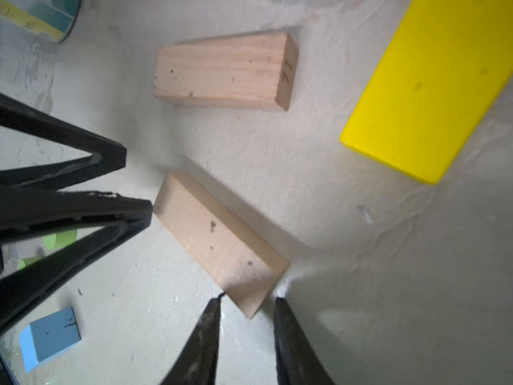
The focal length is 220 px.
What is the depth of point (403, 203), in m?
0.076
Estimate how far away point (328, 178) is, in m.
0.088
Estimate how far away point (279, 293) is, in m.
0.100
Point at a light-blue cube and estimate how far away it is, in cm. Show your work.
Position in the image: (51, 334)
Edge pixels: (38, 319), (57, 356)
Size in pixels = sqrt((57 - 38)**2 + (356 - 319)**2) = 42 px
Physical size ~ 3.2 cm
Depth = focal length * physical size / size in pixels = 220 * 3.2 / 42 = 16.8 cm
